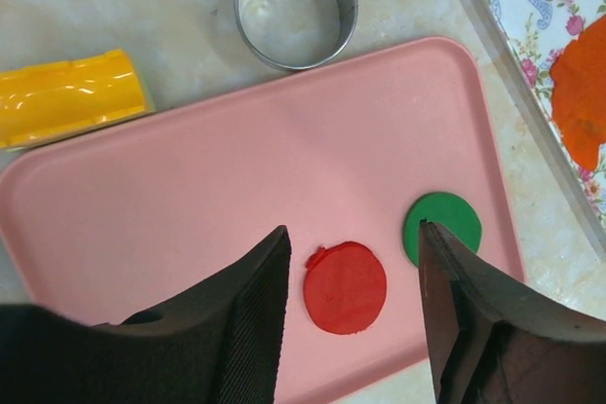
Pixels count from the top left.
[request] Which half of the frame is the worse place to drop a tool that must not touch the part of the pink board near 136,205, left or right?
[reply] left
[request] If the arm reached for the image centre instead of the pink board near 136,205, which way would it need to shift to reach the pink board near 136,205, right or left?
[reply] left
